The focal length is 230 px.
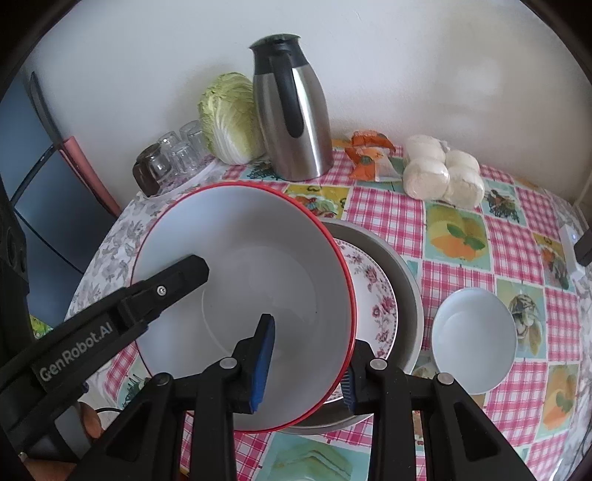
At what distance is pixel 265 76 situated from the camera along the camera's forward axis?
25.9cm

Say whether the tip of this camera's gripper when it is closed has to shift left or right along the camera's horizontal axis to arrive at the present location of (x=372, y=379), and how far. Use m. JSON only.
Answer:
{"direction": "right", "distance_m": 0.025}

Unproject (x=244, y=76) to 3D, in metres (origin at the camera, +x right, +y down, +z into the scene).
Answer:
(-0.107, -0.350, 0.316)

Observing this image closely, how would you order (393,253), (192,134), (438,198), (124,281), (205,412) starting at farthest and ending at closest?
1. (192,134)
2. (124,281)
3. (438,198)
4. (393,253)
5. (205,412)

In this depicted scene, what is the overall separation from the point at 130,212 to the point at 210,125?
0.36 metres

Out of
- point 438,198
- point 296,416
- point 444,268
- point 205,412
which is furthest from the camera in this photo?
point 438,198

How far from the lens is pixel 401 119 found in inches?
15.94

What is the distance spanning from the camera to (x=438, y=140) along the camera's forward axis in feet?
1.04

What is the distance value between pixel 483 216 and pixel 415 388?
1.258 ft

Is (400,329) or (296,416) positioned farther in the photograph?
(400,329)

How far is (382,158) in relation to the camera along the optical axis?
34.9 cm

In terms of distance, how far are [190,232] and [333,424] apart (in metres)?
0.18

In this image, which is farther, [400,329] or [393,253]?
[393,253]

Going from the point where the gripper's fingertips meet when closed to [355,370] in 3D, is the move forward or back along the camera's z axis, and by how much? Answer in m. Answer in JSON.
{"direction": "back", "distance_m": 0.053}

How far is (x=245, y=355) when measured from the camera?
0.08 meters

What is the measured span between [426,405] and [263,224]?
11.1cm

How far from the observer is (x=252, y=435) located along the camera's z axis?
200 millimetres

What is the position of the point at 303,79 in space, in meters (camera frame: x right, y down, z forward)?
(0.006, -0.276, 0.266)

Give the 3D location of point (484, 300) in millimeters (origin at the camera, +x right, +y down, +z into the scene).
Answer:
(206, 45, 190)

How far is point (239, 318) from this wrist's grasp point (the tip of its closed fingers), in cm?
4.3

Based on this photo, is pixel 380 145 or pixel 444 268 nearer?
pixel 444 268

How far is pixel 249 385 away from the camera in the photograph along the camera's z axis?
6.7cm

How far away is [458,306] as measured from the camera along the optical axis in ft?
0.67

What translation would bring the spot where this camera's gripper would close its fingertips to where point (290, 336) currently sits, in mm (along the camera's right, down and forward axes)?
(-7, 9, 3)

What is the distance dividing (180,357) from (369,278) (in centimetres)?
19.7

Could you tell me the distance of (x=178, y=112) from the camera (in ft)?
1.74

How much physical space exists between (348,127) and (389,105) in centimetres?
11.9
